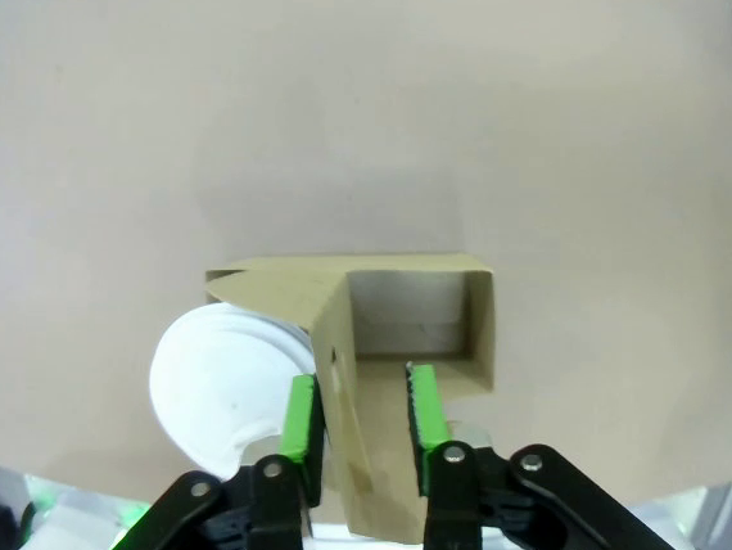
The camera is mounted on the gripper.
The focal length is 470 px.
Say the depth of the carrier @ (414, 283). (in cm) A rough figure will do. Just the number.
37
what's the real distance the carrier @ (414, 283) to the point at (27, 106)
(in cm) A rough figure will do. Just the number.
42
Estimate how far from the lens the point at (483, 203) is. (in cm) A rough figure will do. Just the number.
36
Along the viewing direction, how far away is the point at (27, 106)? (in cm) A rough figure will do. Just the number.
36
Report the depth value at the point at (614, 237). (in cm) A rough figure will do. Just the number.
36
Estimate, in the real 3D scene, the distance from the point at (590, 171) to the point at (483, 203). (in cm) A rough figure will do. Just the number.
10
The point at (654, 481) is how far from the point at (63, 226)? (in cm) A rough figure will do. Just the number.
65
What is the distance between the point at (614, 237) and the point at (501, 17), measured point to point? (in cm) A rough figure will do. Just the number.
21
